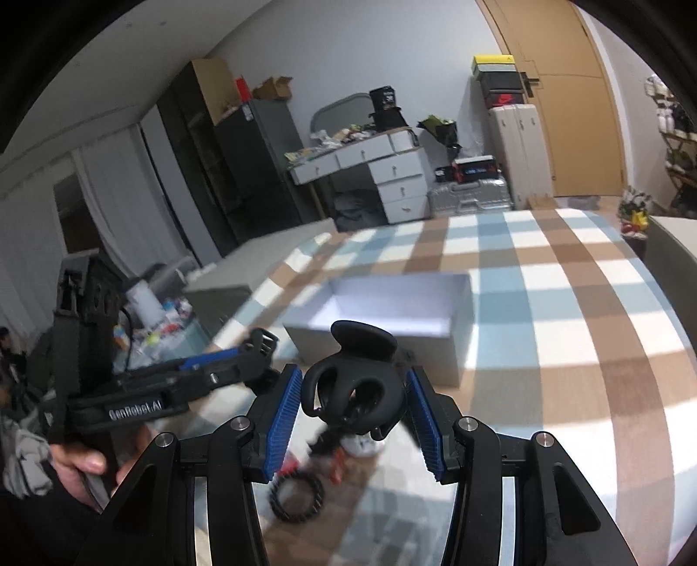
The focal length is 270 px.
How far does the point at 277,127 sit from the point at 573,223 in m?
2.198

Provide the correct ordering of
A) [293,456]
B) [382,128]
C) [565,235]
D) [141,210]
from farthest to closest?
[141,210], [382,128], [565,235], [293,456]

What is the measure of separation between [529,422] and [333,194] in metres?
2.281

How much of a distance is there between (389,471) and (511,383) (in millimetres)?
127

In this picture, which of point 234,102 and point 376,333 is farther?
point 234,102

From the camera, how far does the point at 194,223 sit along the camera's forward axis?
260.0 centimetres

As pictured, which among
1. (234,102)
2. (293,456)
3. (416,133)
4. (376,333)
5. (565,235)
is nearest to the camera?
(376,333)

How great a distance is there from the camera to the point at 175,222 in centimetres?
265.3

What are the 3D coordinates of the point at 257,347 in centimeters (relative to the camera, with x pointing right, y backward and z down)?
(-7.0, -18.1, 3.2)

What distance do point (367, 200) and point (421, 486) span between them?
2069 mm

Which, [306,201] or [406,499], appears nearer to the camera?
[406,499]

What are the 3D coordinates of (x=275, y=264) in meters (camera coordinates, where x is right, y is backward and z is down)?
(-0.181, -0.583, -0.085)

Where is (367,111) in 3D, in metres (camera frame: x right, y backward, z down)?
(0.089, -1.704, -1.477)

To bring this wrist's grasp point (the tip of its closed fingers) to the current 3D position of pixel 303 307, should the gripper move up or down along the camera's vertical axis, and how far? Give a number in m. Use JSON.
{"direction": "up", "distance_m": 0.030}

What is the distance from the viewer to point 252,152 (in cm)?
179.0

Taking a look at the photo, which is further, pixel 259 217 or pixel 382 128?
pixel 259 217

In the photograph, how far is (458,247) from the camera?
44.2 centimetres

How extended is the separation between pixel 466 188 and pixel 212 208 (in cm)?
241.1

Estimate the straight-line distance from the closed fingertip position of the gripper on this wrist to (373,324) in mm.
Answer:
212

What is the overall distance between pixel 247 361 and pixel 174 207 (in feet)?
11.112

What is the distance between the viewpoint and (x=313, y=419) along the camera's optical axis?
0.798 ft

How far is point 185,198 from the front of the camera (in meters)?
2.429

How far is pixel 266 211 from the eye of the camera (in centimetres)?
211.5

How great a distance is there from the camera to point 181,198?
95.92 inches

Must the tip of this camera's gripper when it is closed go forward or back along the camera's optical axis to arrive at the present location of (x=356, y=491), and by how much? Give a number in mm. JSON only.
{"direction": "forward", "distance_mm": 38}

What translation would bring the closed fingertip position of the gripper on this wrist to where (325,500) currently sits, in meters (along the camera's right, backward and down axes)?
(-0.024, -0.037, 0.117)

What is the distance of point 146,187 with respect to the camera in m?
2.372
